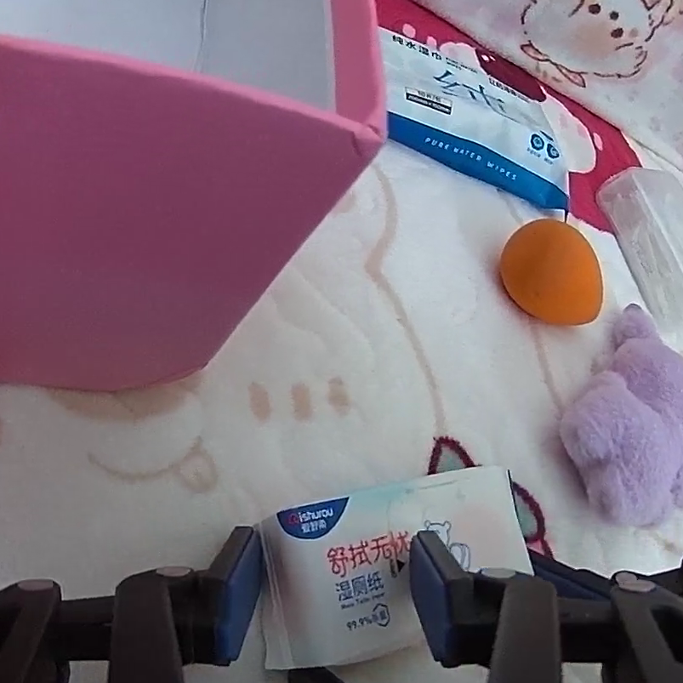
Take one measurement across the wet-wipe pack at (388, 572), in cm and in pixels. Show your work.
Actual span ~ 4.2 cm
Opposite edges: (368, 489), (406, 646)
Apparent span = sqrt((406 - 368)**2 + (646 - 489)**2) = 162 px
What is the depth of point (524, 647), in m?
0.08
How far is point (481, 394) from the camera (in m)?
0.23
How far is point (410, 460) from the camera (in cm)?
20.1
